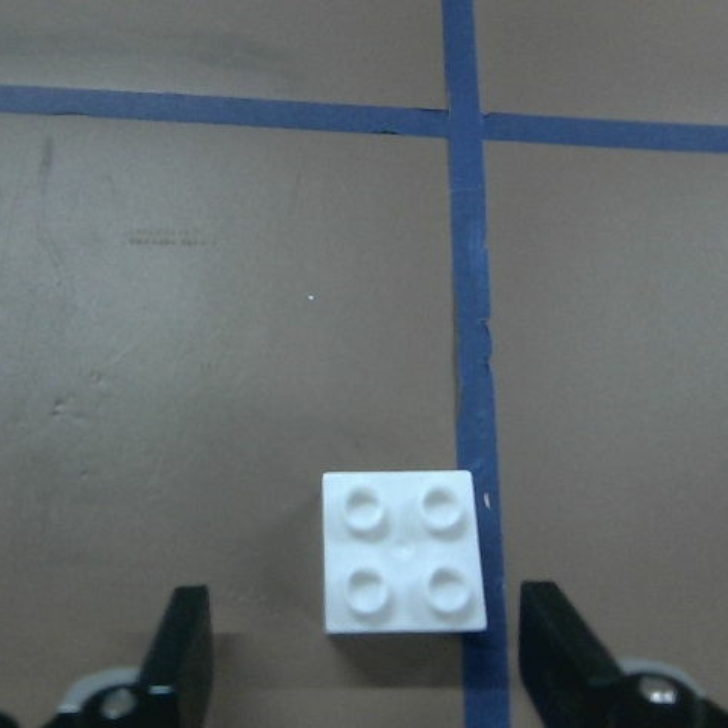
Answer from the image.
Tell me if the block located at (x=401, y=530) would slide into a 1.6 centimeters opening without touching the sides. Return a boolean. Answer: false
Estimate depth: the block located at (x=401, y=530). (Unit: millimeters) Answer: Measured from the camera, the block located at (x=401, y=530) is 145 millimeters away.
